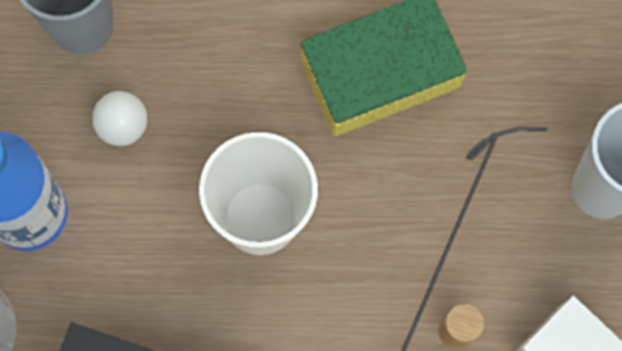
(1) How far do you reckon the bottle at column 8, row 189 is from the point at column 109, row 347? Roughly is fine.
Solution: 12 cm
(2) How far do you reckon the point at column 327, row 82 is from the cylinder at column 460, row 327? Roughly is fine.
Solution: 20 cm
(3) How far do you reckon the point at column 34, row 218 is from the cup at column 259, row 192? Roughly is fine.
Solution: 17 cm
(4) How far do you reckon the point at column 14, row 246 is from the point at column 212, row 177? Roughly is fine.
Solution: 16 cm
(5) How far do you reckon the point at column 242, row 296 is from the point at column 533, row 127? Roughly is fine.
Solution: 25 cm
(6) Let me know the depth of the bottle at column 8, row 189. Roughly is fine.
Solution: 83 cm
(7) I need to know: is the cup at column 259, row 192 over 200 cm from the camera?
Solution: no
